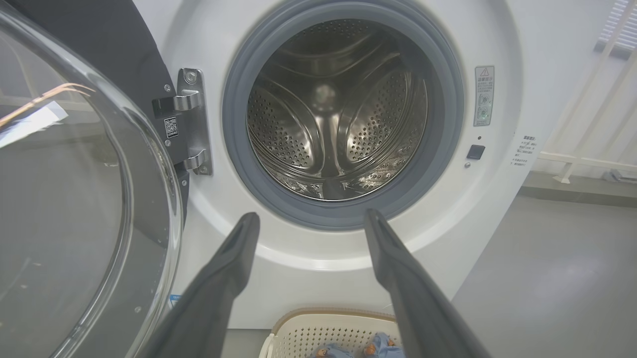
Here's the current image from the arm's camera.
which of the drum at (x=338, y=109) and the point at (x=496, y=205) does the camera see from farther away the drum at (x=338, y=109)
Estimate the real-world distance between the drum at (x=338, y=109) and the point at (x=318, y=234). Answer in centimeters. ~31.3 centimeters
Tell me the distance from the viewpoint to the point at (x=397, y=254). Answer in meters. ~0.079 meters
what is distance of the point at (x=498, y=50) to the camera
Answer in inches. ~11.2 inches
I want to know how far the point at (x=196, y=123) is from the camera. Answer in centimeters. ~28.7 centimeters
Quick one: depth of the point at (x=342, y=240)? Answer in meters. ~0.417 meters
